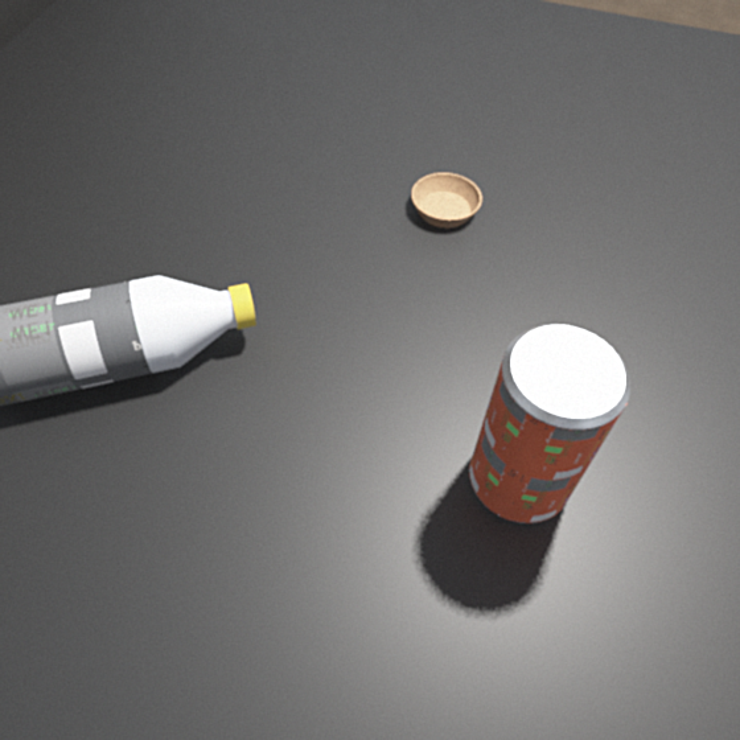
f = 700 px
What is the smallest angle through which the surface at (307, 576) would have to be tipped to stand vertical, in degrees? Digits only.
90
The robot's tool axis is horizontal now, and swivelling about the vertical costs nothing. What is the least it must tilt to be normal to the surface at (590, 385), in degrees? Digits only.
90
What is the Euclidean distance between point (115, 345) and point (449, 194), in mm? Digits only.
318
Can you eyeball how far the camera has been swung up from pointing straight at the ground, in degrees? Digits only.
36
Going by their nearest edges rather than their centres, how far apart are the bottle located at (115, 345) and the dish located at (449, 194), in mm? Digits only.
170
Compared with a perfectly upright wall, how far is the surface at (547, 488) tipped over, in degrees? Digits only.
0
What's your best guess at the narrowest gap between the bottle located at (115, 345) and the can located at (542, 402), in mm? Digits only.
172
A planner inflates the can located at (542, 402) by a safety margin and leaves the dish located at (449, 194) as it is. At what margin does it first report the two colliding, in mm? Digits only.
196
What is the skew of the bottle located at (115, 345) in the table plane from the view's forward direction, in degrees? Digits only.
70
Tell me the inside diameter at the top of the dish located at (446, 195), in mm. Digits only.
56
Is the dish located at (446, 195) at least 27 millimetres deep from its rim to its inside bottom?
No
